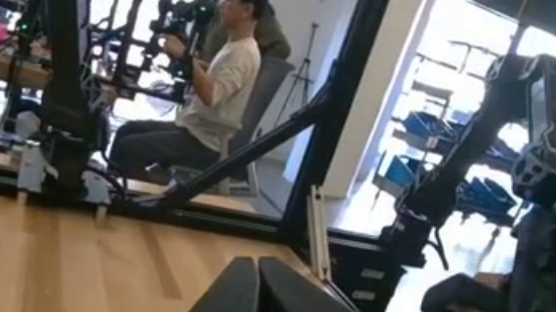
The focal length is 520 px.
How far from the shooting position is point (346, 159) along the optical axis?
4840mm

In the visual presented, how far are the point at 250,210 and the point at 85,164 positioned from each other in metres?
0.32

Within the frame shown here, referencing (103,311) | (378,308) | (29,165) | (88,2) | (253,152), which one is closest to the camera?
(103,311)

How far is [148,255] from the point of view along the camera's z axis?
62.6 cm

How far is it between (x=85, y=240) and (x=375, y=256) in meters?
0.51

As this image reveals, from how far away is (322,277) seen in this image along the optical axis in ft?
2.47

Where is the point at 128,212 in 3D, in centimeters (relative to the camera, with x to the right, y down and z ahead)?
(-21.5, 8.1, 72.3)

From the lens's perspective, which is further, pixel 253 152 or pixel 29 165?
pixel 253 152

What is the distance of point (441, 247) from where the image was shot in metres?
0.96

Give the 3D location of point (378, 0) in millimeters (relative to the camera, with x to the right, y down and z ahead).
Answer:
(137, -216, 767)

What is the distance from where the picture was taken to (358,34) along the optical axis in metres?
0.78

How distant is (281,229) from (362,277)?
0.598 ft

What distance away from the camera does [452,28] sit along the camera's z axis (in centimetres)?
496.4

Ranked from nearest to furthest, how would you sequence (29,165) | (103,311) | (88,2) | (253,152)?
(103,311)
(88,2)
(29,165)
(253,152)

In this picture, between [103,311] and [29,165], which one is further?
[29,165]

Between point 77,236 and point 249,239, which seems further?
point 249,239

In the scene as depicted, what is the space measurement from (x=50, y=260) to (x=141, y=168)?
1.85m

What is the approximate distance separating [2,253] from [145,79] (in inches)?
86.96

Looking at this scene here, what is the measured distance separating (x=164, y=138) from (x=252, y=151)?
5.423ft

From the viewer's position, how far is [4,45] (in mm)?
1938

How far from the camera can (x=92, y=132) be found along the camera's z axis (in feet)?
2.19

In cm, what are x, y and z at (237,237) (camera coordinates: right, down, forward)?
(-6.4, 12.7, 79.6)

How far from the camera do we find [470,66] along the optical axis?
16.592 ft
